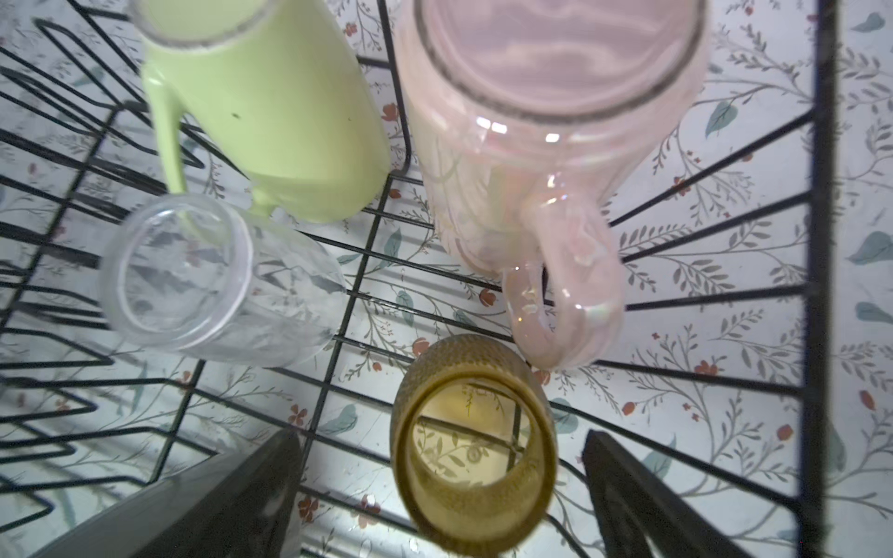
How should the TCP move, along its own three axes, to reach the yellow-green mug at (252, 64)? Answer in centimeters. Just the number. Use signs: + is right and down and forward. (-6.9, -10.0, 6.7)
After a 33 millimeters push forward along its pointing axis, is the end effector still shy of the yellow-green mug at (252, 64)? Yes
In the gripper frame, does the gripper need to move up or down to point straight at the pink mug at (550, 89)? up
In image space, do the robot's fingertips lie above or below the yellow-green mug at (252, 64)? Below
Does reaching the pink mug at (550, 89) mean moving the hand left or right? right
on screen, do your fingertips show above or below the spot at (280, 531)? Above
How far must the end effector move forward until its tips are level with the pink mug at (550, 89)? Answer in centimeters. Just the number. 2.4
